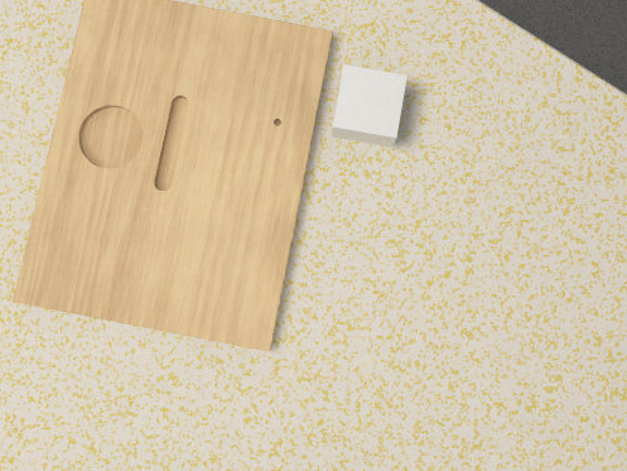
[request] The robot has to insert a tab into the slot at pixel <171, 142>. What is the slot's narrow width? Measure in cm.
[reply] 1
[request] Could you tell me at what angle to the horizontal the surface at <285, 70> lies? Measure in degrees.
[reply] 0
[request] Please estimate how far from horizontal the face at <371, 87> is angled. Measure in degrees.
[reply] 0
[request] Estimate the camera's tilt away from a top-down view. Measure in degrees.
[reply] 2
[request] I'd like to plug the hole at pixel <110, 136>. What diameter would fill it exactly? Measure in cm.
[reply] 4
